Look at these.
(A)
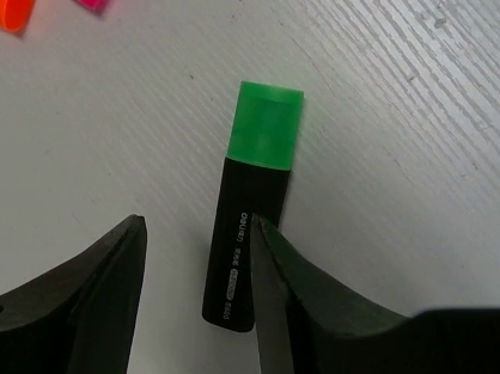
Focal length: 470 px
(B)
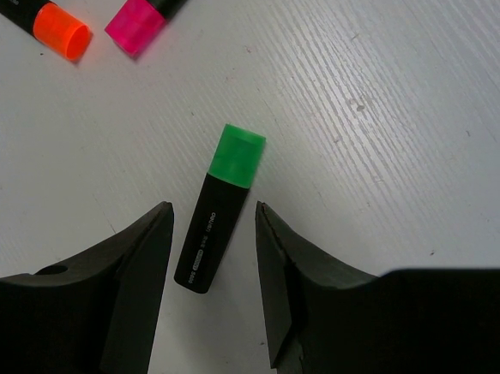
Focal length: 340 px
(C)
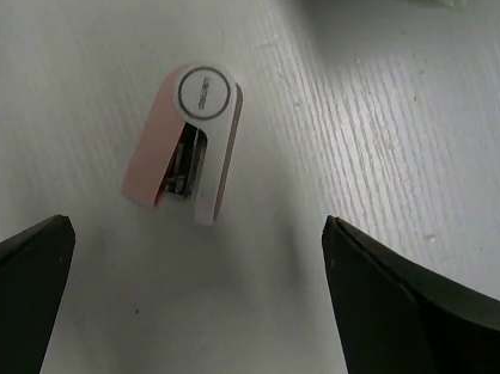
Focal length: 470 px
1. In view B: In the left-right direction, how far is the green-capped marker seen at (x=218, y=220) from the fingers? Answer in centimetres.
0.1 centimetres to the right
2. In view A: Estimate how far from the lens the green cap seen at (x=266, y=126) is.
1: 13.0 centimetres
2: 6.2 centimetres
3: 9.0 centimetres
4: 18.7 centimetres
4
